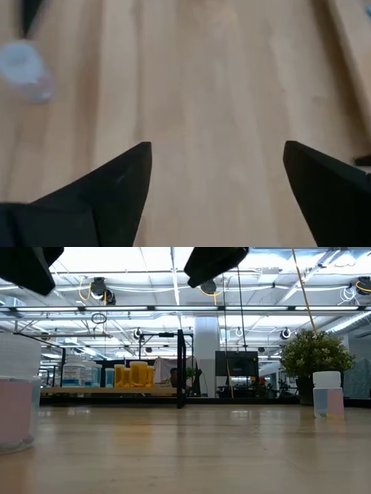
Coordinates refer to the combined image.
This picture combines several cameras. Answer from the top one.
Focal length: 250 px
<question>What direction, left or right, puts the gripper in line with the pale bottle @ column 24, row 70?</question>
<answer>left</answer>
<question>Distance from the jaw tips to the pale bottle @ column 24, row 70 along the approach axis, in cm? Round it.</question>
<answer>12 cm</answer>
